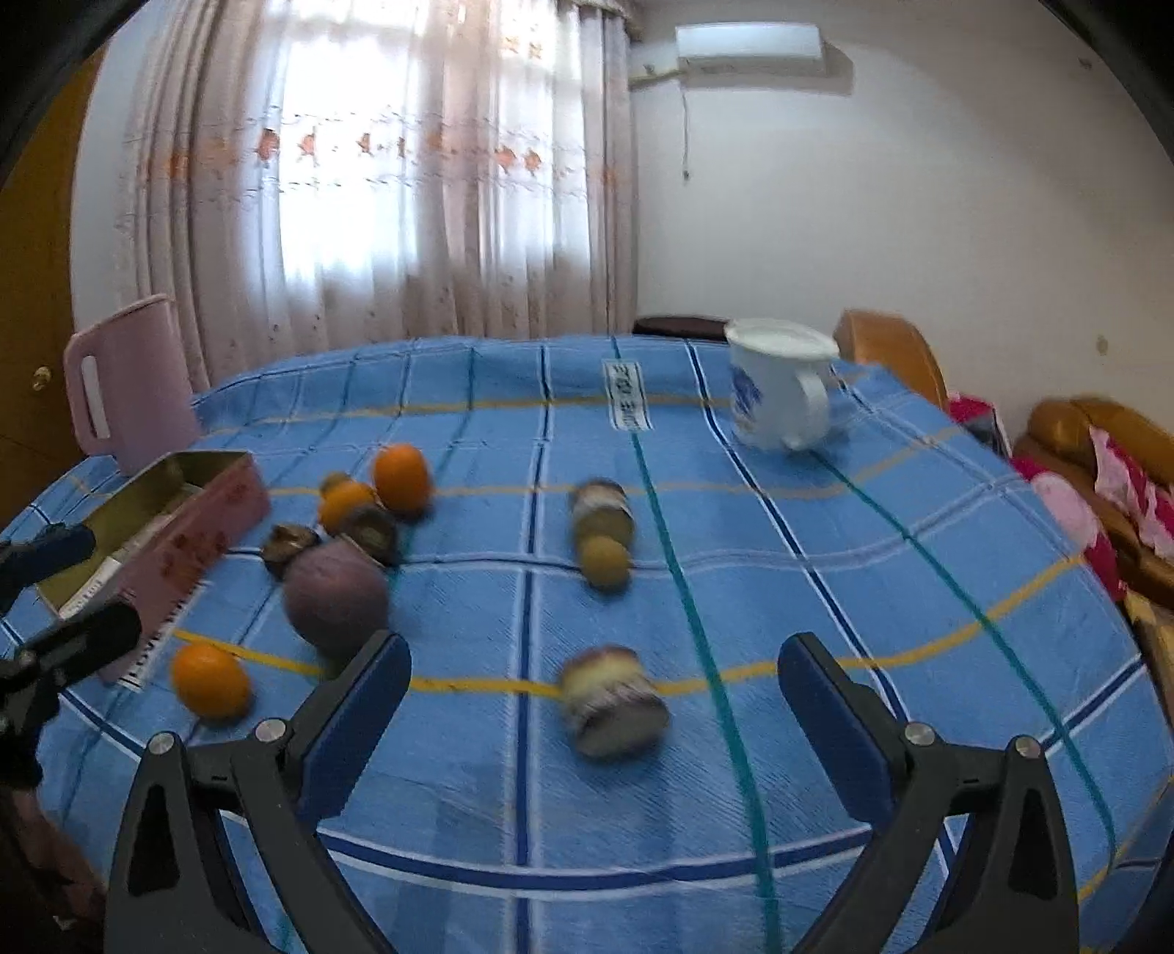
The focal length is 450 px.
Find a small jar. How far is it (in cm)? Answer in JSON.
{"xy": [601, 511], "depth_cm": 23.3}
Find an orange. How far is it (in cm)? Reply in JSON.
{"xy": [401, 475], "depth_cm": 26.0}
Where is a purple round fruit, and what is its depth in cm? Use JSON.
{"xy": [336, 591], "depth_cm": 15.6}
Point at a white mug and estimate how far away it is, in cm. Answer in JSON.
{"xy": [776, 359], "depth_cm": 31.3}
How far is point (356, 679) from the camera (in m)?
0.083
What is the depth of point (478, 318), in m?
1.537
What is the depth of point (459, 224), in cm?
130.6
